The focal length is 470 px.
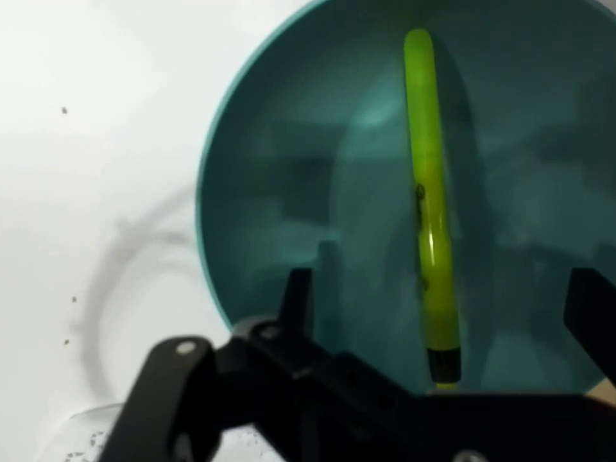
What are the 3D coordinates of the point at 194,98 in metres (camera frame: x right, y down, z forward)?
(-0.050, -0.059, 0.217)

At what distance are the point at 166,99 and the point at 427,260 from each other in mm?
135

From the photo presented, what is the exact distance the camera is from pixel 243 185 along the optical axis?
184 mm

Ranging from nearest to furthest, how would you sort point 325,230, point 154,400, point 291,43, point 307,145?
point 154,400
point 291,43
point 307,145
point 325,230

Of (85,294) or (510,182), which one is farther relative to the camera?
(85,294)

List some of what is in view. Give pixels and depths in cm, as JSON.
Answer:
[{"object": "bowl", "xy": [552, 128], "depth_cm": 19.8}, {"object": "pen", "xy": [429, 160], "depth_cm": 18.3}]

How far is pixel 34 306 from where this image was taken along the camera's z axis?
0.839 ft

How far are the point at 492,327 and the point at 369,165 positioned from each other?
0.335 ft

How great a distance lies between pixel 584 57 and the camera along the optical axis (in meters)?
0.158

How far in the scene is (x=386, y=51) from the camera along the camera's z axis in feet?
0.610

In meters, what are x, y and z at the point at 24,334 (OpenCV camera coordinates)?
(-0.148, 0.055, 0.262)

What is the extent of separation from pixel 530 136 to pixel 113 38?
0.188 metres

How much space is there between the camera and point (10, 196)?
237 mm

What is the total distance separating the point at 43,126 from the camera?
0.738ft

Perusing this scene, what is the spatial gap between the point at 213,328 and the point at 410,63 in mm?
165

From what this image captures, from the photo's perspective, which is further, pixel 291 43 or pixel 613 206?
pixel 613 206

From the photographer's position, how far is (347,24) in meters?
0.158

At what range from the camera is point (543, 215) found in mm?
216
